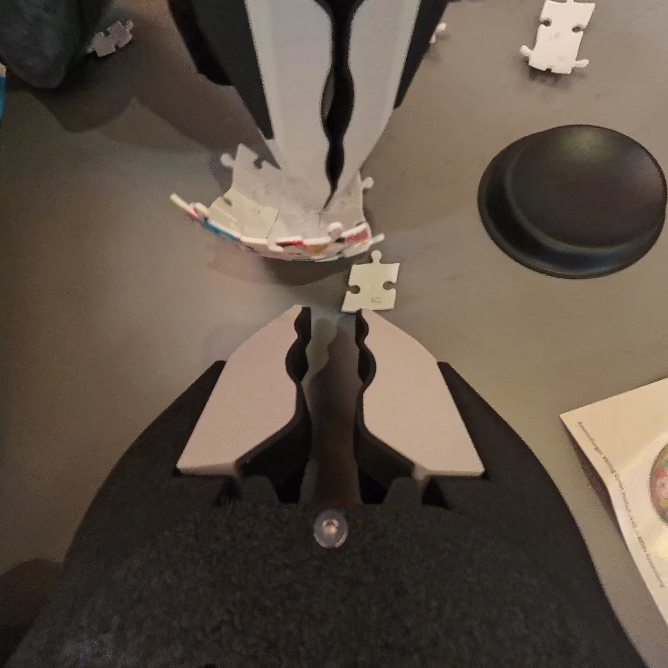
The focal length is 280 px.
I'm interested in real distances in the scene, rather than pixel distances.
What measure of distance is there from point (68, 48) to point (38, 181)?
0.086 meters

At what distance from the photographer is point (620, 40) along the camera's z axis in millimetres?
172

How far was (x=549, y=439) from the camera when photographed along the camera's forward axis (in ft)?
0.430

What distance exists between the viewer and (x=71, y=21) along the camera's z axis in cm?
16.6

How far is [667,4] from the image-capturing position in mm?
174

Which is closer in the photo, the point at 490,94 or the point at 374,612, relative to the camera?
the point at 374,612

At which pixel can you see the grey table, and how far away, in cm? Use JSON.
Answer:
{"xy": [108, 289], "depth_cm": 17.3}

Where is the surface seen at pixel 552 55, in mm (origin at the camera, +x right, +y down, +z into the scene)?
(134, -171, 172)

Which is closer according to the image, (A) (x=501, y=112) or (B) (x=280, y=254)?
(B) (x=280, y=254)

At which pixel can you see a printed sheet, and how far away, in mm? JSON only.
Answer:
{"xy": [614, 470], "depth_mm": 121}

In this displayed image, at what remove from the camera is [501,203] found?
149mm

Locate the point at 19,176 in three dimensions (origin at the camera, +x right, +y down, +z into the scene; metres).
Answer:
(-0.225, -0.113, 0.200)

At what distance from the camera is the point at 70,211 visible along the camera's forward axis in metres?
0.189

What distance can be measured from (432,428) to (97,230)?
231 mm

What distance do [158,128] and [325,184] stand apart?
150 mm

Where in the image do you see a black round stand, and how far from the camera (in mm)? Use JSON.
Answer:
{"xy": [574, 202], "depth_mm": 141}

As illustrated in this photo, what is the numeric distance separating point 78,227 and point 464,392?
0.248 m

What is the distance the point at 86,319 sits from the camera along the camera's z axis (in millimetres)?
170

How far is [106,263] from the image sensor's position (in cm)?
17.8

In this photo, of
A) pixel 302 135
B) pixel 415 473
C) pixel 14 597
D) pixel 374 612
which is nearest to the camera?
pixel 374 612
